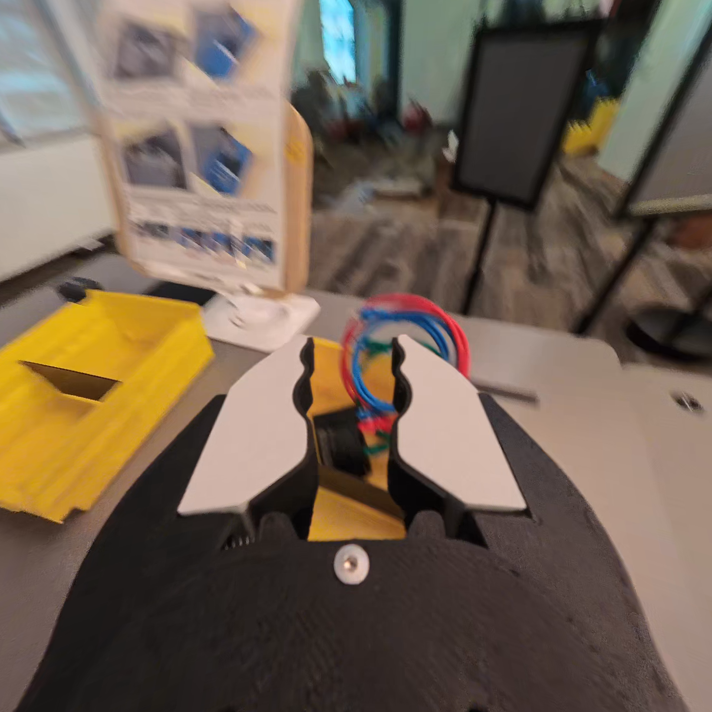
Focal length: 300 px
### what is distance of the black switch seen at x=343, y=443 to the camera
~33.7 cm

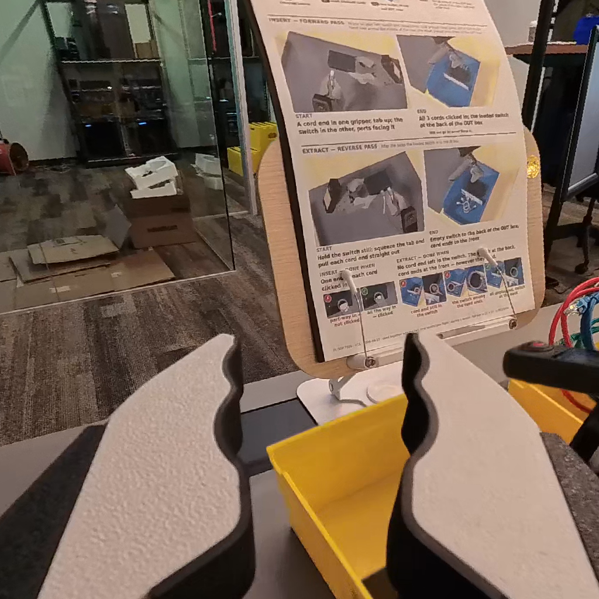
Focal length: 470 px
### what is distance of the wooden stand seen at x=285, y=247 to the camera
~45.7 cm

